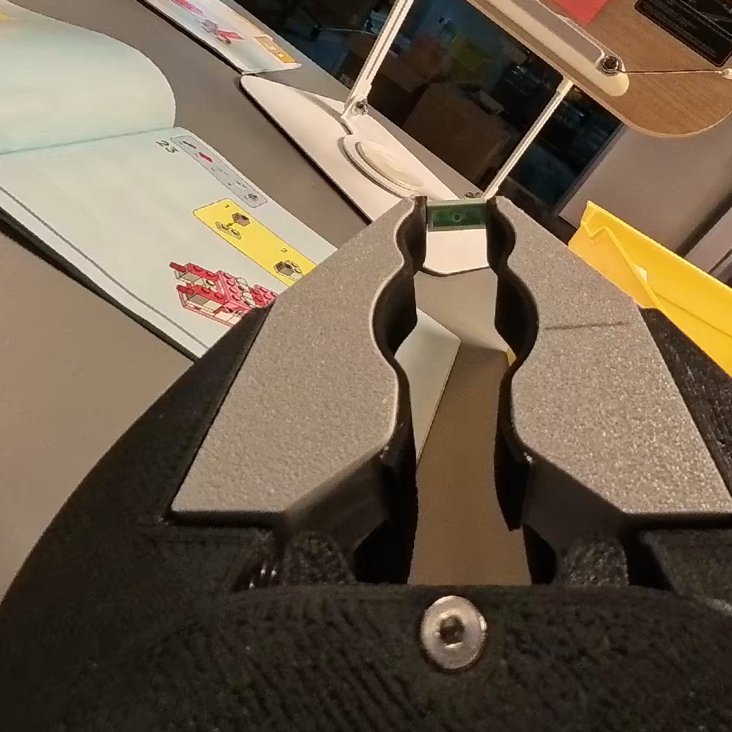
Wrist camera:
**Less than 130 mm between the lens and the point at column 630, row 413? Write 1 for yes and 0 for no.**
1

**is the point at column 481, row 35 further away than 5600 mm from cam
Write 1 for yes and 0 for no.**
0

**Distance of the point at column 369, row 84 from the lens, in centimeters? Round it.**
43 cm.

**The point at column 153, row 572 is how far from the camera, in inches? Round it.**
3 in.

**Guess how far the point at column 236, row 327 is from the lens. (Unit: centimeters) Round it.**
10 cm.

